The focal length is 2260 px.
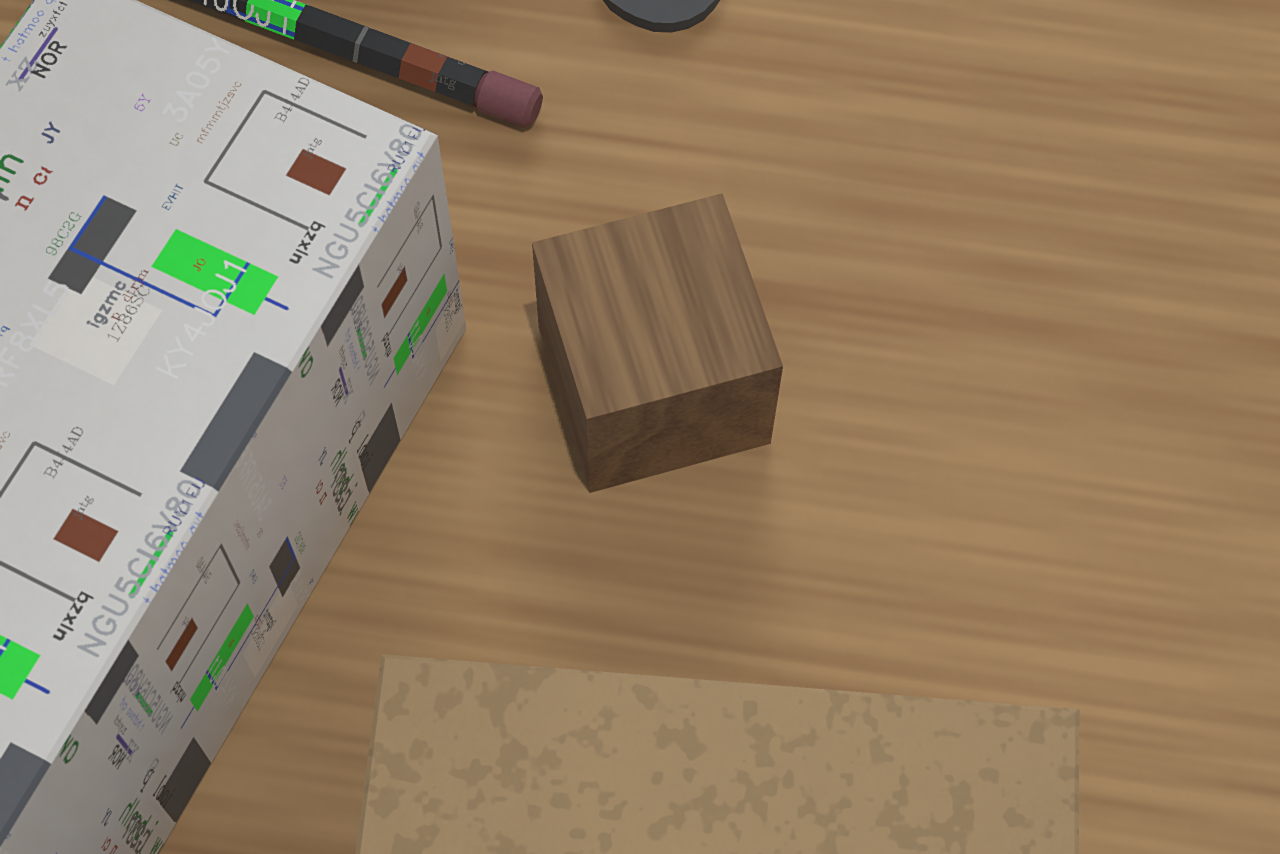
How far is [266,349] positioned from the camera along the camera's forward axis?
1.074 feet

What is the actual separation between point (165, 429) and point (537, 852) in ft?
0.271

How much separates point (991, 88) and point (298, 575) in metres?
0.160

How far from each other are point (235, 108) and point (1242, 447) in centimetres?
18.4

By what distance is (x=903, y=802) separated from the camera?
0.338 metres

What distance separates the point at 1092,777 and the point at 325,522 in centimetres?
13.4

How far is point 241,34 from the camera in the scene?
0.430m

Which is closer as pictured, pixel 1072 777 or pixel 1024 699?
pixel 1072 777

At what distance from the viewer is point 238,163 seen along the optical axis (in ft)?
1.113

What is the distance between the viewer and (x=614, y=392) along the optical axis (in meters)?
0.365

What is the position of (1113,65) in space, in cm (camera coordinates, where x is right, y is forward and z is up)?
(9.0, 42.8, 6.9)

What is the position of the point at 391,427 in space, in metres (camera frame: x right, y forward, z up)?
(-0.043, 0.388, 0.000)

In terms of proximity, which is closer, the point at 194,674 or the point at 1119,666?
the point at 194,674

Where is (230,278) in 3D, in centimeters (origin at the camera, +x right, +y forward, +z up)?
(-6.0, 33.2, 2.2)

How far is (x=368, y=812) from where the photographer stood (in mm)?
337

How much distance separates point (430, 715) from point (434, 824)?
0.055 ft

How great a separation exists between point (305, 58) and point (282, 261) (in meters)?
0.106

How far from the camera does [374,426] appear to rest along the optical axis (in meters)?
0.378

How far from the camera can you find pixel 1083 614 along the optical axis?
38.6 cm

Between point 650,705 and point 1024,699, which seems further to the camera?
point 1024,699

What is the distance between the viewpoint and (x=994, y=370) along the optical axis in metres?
0.404
